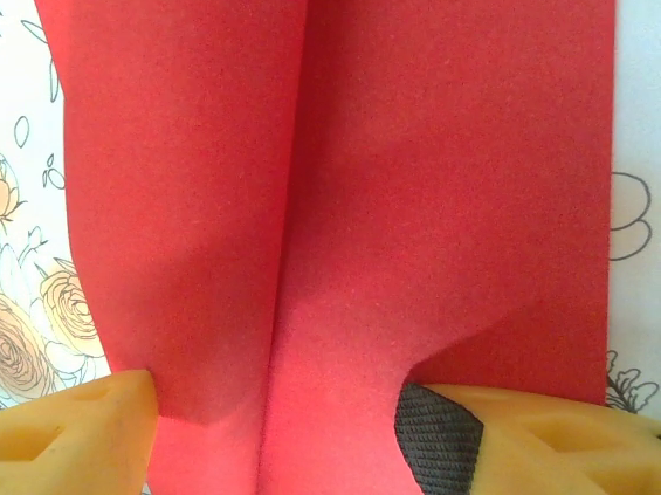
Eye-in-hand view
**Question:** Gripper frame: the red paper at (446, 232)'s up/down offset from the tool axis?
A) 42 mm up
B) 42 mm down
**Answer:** A) 42 mm up

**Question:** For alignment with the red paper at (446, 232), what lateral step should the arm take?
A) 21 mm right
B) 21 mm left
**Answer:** A) 21 mm right

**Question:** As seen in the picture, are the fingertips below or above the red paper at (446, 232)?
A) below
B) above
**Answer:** A) below

